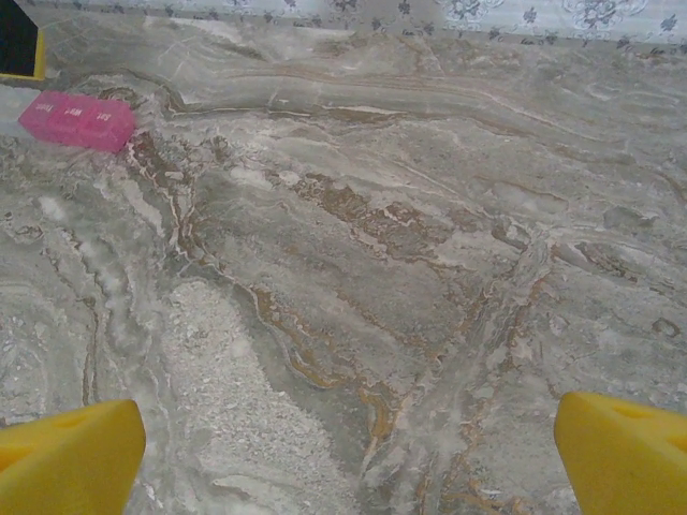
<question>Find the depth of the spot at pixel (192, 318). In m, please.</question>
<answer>0.271</answer>
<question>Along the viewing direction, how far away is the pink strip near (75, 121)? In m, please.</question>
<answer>0.339</answer>
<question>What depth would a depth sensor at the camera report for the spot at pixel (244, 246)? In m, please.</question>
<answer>0.296</answer>
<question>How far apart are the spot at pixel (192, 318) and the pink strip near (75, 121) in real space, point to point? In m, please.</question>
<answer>0.205</answer>
